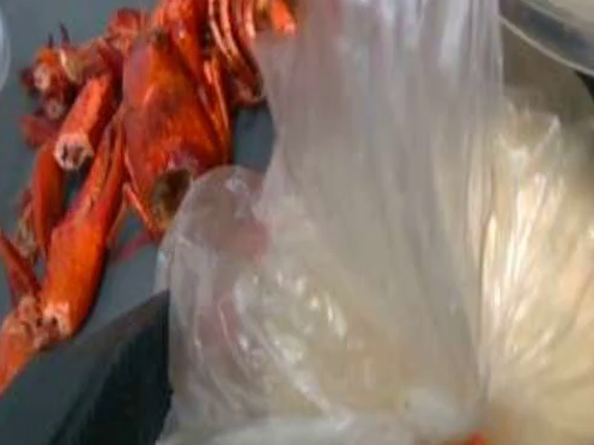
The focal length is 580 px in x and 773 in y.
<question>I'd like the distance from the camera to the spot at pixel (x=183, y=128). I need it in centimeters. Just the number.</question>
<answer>17.5</answer>
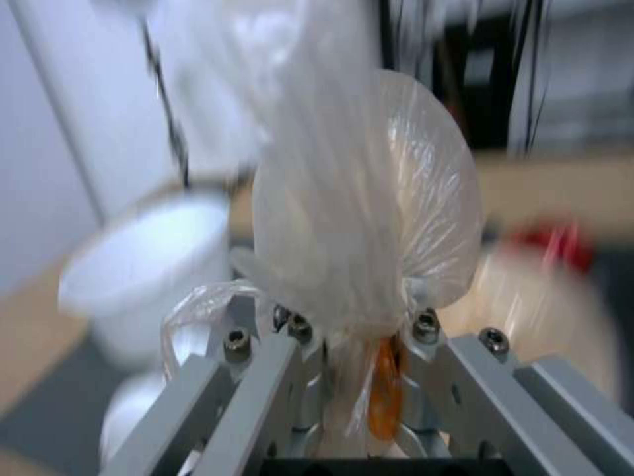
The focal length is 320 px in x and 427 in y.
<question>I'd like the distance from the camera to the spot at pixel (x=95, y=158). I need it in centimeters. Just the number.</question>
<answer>109.2</answer>
